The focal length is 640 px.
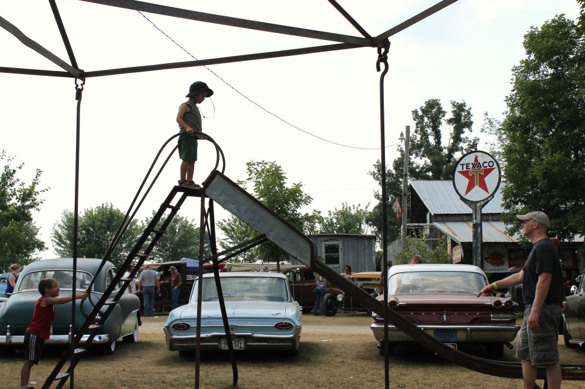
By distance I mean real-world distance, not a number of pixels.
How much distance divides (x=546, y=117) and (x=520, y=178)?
2570 millimetres

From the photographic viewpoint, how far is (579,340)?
10.8 m

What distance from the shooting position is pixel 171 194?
6823 millimetres

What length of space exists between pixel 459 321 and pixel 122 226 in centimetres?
508

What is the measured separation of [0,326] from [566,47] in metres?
22.6

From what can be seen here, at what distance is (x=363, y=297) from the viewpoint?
6103 mm

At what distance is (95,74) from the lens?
741cm

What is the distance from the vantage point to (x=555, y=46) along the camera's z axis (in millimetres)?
24748

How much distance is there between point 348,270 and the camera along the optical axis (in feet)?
72.6

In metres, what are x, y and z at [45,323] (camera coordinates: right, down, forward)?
(-2.99, 1.56, 7.72)

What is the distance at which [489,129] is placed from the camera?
58200mm

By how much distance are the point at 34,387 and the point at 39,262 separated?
429 cm

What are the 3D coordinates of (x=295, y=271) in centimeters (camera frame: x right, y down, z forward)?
(10, 281, 2311)

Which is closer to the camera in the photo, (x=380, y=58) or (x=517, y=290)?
(x=380, y=58)

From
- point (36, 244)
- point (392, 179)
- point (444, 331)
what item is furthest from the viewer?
point (392, 179)

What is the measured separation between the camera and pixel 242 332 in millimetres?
9566

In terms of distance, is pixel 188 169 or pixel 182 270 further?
pixel 182 270

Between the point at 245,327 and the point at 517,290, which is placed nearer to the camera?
the point at 245,327

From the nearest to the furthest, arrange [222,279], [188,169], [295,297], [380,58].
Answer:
1. [380,58]
2. [188,169]
3. [222,279]
4. [295,297]

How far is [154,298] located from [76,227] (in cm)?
1586

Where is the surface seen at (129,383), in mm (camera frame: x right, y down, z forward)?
(-2120, 2461, 8310)

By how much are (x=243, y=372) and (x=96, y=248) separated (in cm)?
7403

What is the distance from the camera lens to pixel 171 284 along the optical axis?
22372mm
